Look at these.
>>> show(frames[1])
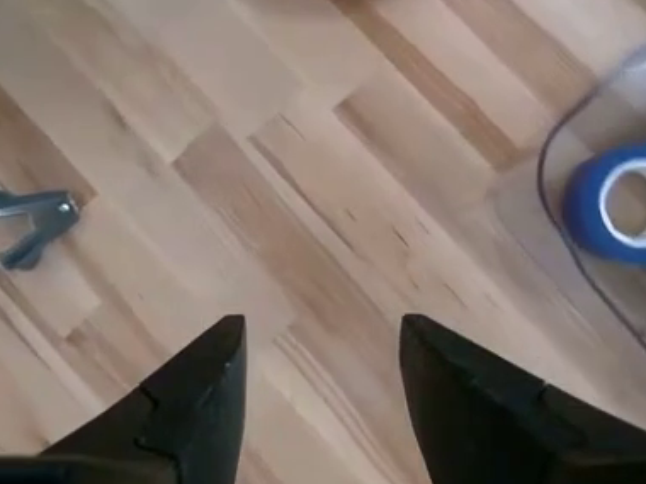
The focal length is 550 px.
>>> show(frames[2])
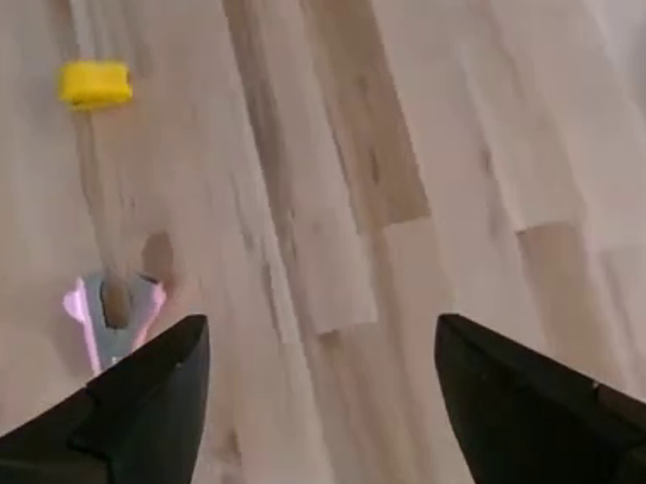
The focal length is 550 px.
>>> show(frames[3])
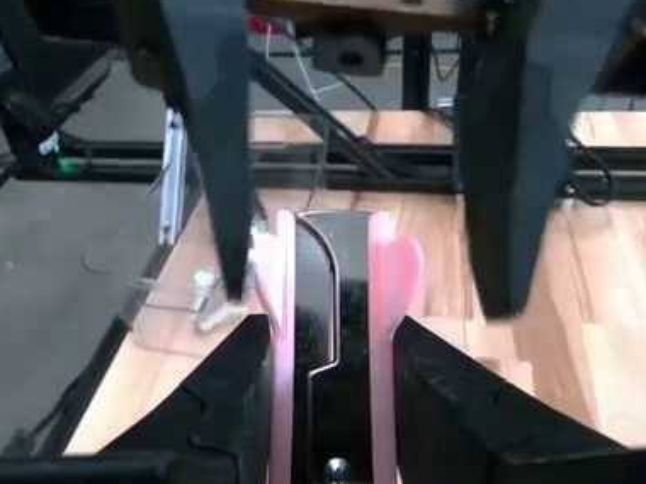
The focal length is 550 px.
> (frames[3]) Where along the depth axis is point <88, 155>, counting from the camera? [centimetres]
73.7 centimeters
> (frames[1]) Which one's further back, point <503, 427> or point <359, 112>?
point <359, 112>
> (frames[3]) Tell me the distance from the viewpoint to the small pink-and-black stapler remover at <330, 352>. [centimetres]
9.7 centimeters
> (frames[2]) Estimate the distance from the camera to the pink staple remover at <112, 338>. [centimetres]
26.9 centimeters
